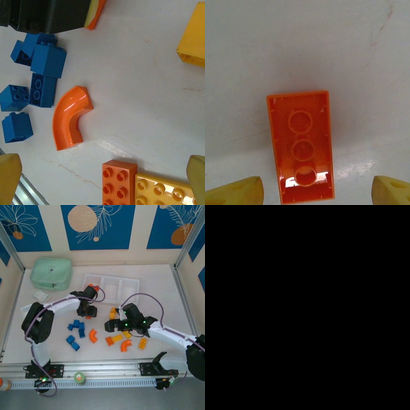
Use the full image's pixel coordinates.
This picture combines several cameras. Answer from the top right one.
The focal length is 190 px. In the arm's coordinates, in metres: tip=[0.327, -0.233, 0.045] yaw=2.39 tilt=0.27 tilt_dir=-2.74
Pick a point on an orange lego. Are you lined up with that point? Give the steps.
Orange lego: pixel (302, 144)
Going straight down, the gripper lands at: (314, 171)
Offset right in the image ≈ -0.006 m
Offset up in the image ≈ 0.017 m
Image right, in the arm's axes = (cos(yaw), sin(yaw)) = (cos(2.39), sin(2.39)) = (-0.731, 0.683)
Image up, in the arm's axes = (-sin(yaw), cos(yaw)) = (-0.683, -0.731)
Move = offset right · image right + offset up · image up = -0.006 · (-0.731, 0.683) + 0.017 · (-0.683, -0.731) = (-0.007, -0.017) m
Target = tip + move = (0.327, -0.233) + (-0.007, -0.017) = (0.320, -0.250) m
Distance to move = √((-0.007)² + (-0.017)²) = 0.018 m
Lined up (within 0.02 m)? 0.018 < 0.02, so yes
